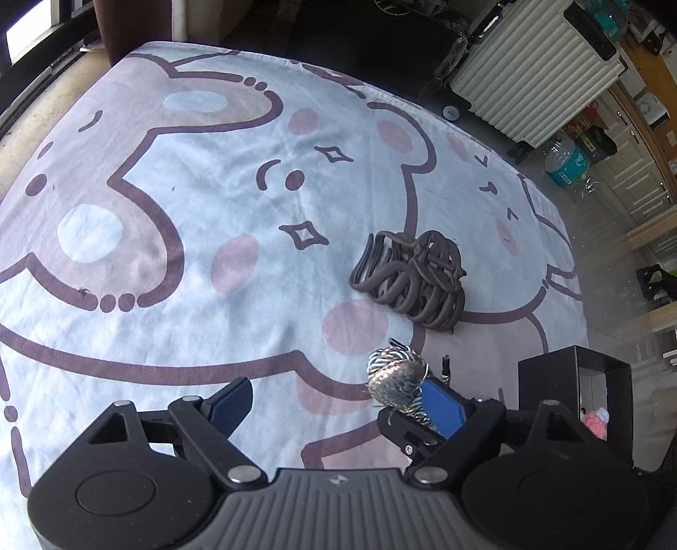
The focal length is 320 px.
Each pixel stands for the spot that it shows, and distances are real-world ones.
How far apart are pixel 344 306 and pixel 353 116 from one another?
0.222m

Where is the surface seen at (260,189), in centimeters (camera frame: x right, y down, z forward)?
(-6.0, -9.3, 22.9)

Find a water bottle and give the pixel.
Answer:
(565,165)

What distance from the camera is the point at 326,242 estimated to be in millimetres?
233

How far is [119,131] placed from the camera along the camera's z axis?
0.661ft

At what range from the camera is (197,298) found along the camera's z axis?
18.7cm

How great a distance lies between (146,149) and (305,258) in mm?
171

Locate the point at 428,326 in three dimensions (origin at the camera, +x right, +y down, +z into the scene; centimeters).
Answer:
(6.9, 1.3, 23.1)

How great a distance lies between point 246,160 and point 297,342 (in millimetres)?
156

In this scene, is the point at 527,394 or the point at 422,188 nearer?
the point at 527,394

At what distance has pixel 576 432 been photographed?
0.066 m

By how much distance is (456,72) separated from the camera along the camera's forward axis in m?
0.603

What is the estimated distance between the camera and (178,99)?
0.232 meters

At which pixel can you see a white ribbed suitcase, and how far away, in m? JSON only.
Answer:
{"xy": [533, 72], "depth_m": 0.505}

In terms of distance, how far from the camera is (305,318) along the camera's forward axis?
0.683 ft

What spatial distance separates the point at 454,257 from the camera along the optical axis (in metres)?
0.218

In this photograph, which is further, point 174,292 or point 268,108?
point 268,108

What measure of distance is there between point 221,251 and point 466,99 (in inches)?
31.79

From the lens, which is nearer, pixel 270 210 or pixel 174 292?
pixel 174 292
